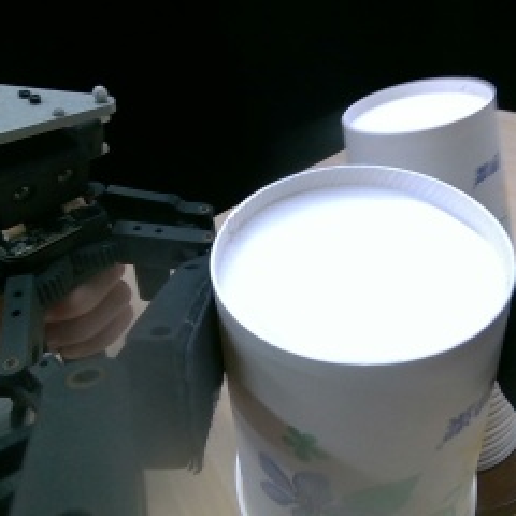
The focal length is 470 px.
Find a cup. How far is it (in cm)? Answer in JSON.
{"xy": [362, 263], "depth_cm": 8.5}
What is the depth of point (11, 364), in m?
0.158
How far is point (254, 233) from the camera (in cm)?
9.1
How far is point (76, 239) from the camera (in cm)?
20.3
